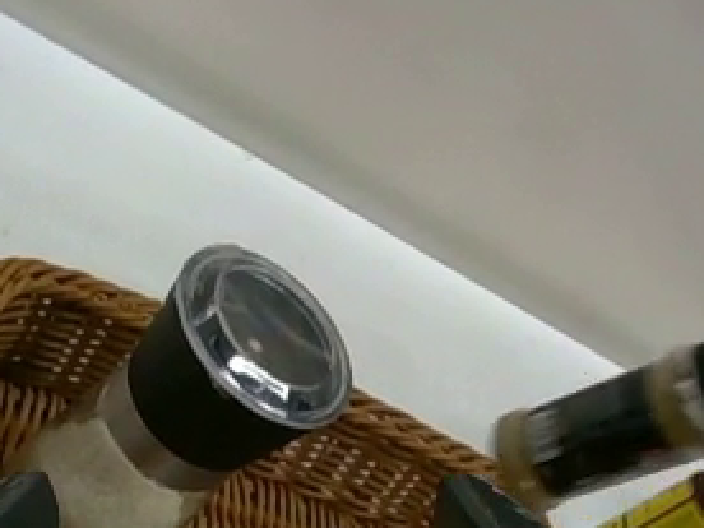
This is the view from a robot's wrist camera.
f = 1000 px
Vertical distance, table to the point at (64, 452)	59 mm.
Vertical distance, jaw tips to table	201 mm.
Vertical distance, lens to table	302 mm.
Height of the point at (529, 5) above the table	164 mm.
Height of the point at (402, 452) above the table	52 mm.
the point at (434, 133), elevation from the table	65 mm.
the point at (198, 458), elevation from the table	104 mm.
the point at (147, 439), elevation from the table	96 mm.
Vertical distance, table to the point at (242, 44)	46 mm.
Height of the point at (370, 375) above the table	0 mm.
